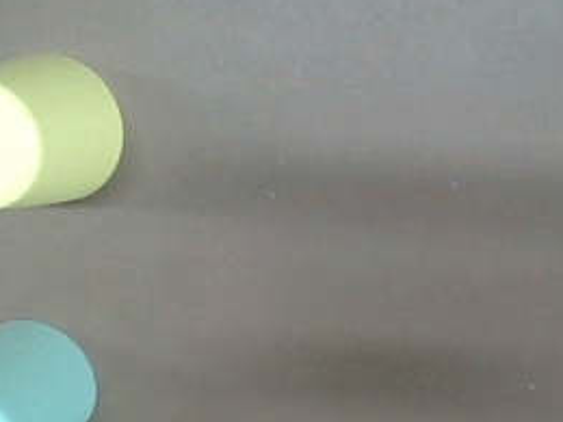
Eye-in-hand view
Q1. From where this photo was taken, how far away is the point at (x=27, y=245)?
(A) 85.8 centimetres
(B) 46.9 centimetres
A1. (B)

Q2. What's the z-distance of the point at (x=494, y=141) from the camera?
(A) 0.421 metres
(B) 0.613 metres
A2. (A)

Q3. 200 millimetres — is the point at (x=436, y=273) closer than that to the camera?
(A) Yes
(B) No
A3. (B)

